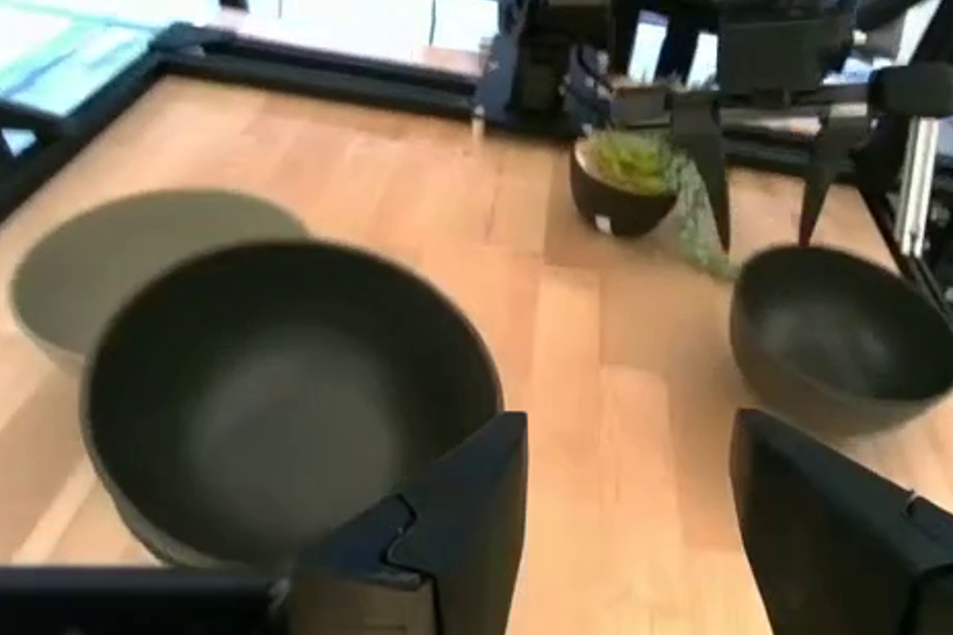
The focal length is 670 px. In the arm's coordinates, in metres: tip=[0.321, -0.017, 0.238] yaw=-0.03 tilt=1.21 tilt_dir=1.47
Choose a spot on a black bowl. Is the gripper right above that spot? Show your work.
Black bowl: pixel (845, 348)
Spot straight below the gripper: below the image
Gap right in the image: about 0.233 m
Gap up in the image: about 0.285 m
Image right, in the arm's axes = (cos(yaw), sin(yaw)) = (cos(-0.03), sin(-0.03)) = (1.000, -0.030)
Image up, in the arm's axes = (-sin(yaw), cos(yaw)) = (0.030, 1.000)
Move = gap right * image right + gap up * image up = 0.233 * (1.000, -0.030) + 0.285 * (0.030, 1.000) = (0.242, 0.278) m
Goal = tip + move = (0.321, -0.017) + (0.242, 0.278) = (0.563, 0.261) m
Length of the move = sqrt(0.242^2 + 0.278^2) = 0.369 m
Lined up (within 0.02 m)? 0.369 >= 0.02, so no
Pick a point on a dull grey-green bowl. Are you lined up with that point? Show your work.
Dull grey-green bowl: pixel (130, 239)
Spot straight below the gripper: below the image
Gap right in the image: about -0.247 m
Gap up in the image: about 0.266 m
Image right, in the arm's axes = (cos(yaw), sin(yaw)) = (cos(-0.03), sin(-0.03)) = (1.000, -0.030)
Image up, in the arm's axes = (-sin(yaw), cos(yaw)) = (0.030, 1.000)
Move = gap right * image right + gap up * image up = -0.247 * (1.000, -0.030) + 0.266 * (0.030, 1.000) = (-0.239, 0.273) m
Goal = tip + move = (0.321, -0.017) + (-0.239, 0.273) = (0.082, 0.256) m
Length of the move = sqrt((-0.239)^2 + 0.273^2) = 0.363 m
Lined up (within 0.02 m)? 0.363 >= 0.02, so no
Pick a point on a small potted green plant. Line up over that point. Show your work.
Small potted green plant: pixel (623, 190)
Spot straight below the gripper: below the image
Gap right in the image: about 0.066 m
Gap up in the image: about 0.401 m
Image right, in the arm's axes = (cos(yaw), sin(yaw)) = (cos(-0.03), sin(-0.03)) = (1.000, -0.030)
Image up, in the arm's axes = (-sin(yaw), cos(yaw)) = (0.030, 1.000)
Move = gap right * image right + gap up * image up = 0.066 * (1.000, -0.030) + 0.401 * (0.030, 1.000) = (0.078, 0.399) m
Goal = tip + move = (0.321, -0.017) + (0.078, 0.399) = (0.399, 0.382) m
Length of the move = sqrt(0.078^2 + 0.399^2) = 0.407 m
Lined up before moving (within 0.02 m)? 0.407 >= 0.02, so no
